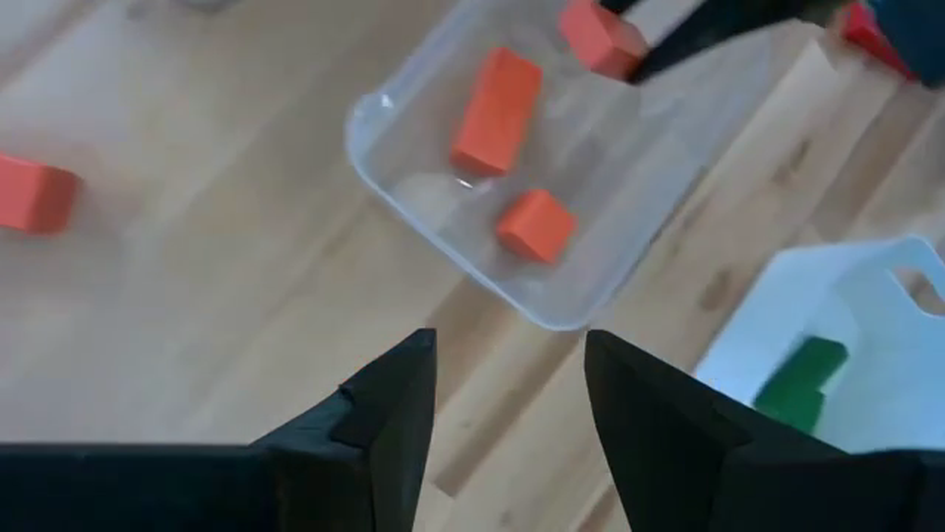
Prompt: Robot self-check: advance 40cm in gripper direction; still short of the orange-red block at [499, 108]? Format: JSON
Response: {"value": false}

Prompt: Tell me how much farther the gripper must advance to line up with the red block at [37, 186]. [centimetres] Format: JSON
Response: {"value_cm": 9.9}

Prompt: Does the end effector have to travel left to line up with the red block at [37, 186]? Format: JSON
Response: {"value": true}

